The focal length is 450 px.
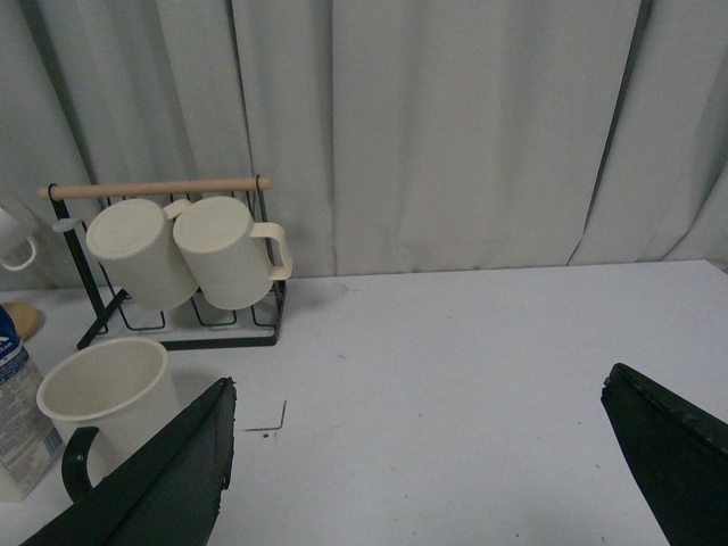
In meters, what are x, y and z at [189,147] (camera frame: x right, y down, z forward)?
(-0.206, -0.155, 0.532)

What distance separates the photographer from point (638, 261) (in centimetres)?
67.2

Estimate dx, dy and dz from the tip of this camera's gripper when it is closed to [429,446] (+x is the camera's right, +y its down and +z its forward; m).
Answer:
(0.050, 0.126, 0.299)

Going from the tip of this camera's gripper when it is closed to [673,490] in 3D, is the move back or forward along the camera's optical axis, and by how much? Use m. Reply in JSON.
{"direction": "back", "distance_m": 0.021}

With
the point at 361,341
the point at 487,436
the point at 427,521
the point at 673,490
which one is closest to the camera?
the point at 673,490

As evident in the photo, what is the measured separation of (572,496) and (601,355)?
0.640ft

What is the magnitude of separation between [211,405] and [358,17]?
472 mm

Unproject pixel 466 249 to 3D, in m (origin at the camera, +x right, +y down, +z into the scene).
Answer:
(0.145, -0.041, 0.640)

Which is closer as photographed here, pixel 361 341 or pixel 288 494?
pixel 288 494

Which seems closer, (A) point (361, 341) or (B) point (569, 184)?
(A) point (361, 341)

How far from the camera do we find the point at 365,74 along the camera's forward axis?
19.25 inches

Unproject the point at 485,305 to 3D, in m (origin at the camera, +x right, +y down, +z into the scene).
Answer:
(0.157, 0.035, 0.588)

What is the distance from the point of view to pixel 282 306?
0.583 m

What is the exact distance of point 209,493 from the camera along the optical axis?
0.279ft

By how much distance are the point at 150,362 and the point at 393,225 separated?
341mm

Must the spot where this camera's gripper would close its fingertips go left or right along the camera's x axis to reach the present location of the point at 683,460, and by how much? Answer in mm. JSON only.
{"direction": "right", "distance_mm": 47}

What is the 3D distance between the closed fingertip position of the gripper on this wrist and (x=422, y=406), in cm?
35.9

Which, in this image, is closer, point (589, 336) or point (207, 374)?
point (207, 374)

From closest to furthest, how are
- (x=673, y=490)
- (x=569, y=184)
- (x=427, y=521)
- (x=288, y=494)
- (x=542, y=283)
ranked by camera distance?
(x=673, y=490)
(x=427, y=521)
(x=288, y=494)
(x=569, y=184)
(x=542, y=283)

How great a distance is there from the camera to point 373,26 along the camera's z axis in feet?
1.522

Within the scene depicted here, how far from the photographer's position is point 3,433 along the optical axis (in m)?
0.341

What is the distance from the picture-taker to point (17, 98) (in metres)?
0.483

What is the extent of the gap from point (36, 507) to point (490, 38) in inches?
23.70

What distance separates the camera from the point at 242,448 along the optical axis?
40.2cm

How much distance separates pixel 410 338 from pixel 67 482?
1.147 feet

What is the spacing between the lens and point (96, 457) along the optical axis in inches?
13.27

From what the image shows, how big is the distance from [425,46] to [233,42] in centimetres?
20.1
